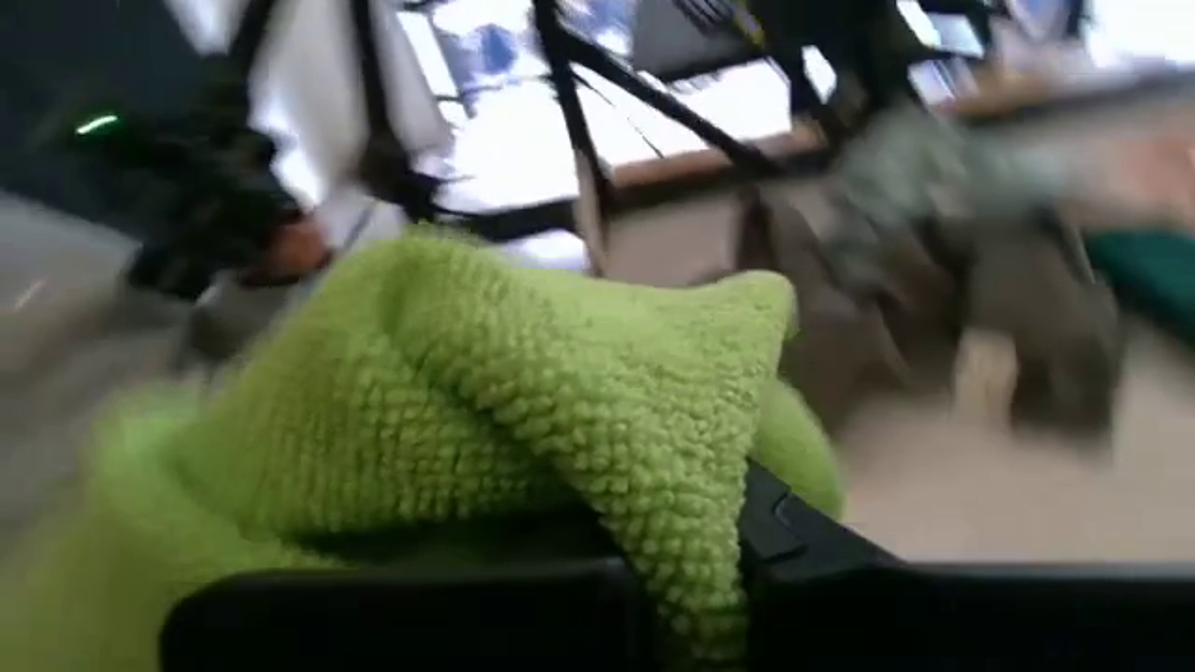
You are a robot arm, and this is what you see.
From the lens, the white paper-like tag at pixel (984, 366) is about 0.472 m away.
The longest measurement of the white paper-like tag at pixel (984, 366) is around 0.066 m.
